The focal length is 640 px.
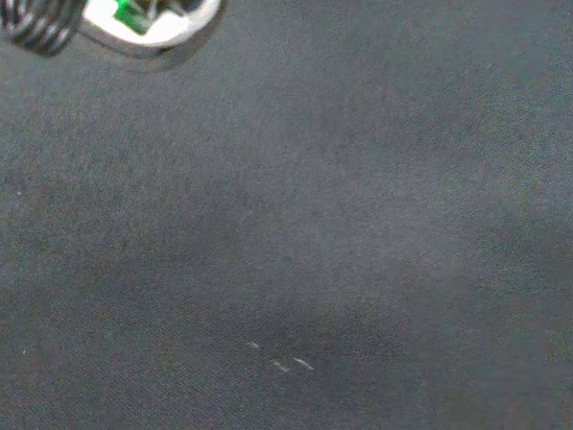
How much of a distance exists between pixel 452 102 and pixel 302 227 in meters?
0.076

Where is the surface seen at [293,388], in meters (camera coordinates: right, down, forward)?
(0.002, 0.048, 0.176)

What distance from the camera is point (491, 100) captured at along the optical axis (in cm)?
23.2

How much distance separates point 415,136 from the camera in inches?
8.76

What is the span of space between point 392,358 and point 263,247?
50 mm

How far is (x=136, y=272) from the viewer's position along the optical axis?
19.1cm

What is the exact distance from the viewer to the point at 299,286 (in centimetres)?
19.1

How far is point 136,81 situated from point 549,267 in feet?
0.498

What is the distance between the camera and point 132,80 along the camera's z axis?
22.7cm

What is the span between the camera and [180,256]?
194mm

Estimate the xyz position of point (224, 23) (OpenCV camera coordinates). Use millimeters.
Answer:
(-23, -73, 244)

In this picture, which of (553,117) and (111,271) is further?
(553,117)

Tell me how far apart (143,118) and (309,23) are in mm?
76

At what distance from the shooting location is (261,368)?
0.584 ft

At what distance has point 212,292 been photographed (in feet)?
0.618

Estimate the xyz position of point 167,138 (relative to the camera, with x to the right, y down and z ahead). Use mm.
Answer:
(-40, -26, 216)

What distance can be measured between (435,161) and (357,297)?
0.194 feet

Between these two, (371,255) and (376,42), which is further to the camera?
(376,42)

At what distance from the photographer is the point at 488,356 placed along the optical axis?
18.4 centimetres
